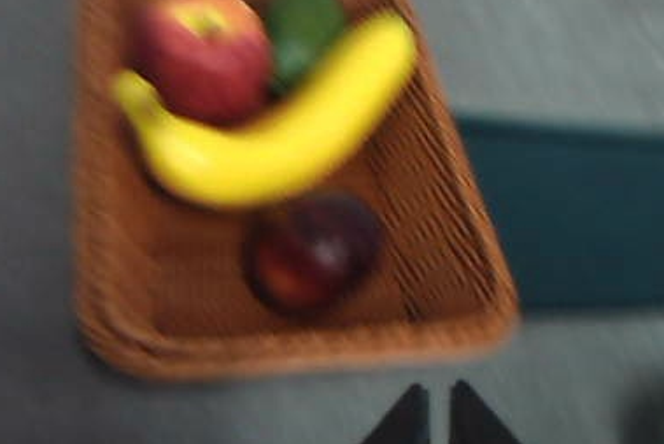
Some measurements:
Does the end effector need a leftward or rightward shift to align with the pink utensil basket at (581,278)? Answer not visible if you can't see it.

not visible

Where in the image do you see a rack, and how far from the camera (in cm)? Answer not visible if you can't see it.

not visible

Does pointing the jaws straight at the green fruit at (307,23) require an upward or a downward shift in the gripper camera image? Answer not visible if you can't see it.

up

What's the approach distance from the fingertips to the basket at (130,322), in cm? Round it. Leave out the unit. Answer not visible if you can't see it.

17

